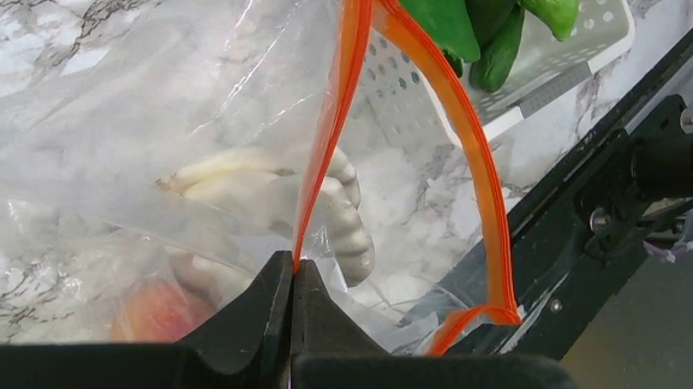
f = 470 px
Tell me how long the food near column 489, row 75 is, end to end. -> Estimated 6.6 cm.
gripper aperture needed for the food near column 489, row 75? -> I'd say 2.5 cm.
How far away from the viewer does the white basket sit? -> It's roughly 37.9 cm from the lens.
